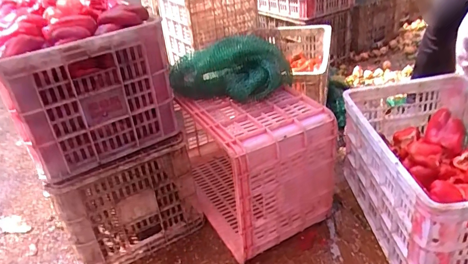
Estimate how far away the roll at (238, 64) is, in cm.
99.6
